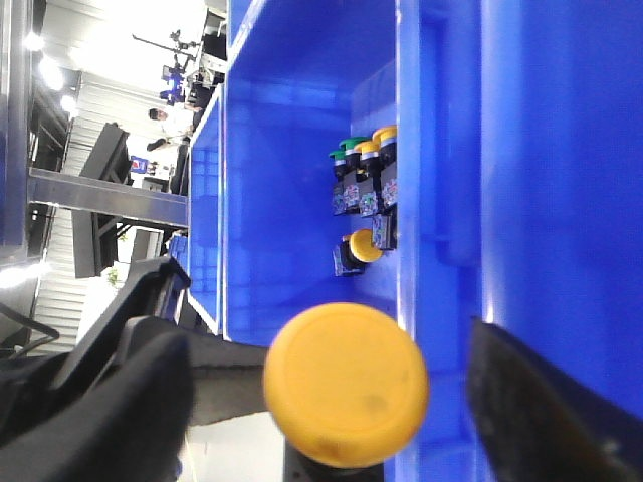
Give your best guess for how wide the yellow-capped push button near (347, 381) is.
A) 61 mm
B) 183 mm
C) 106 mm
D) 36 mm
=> D
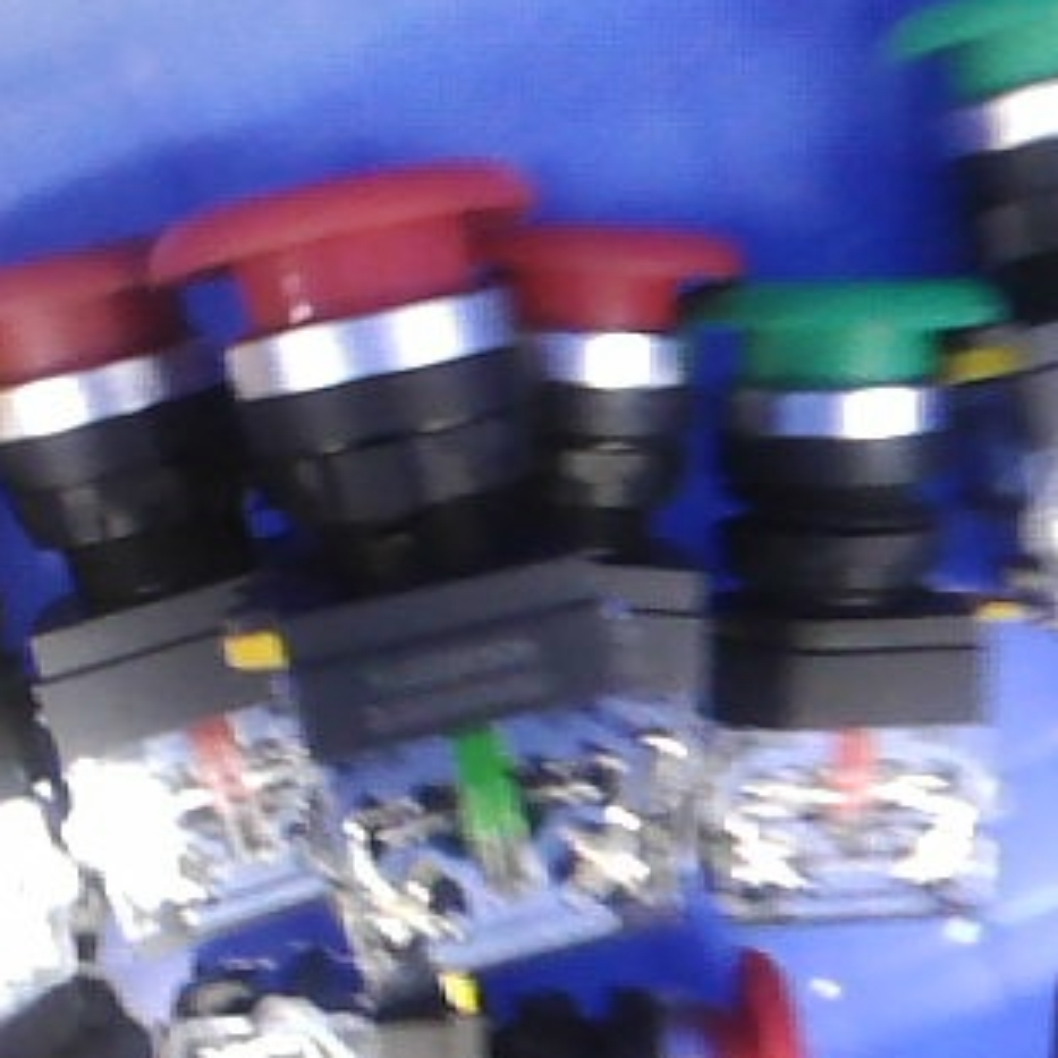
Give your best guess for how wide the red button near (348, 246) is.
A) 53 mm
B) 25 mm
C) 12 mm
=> C
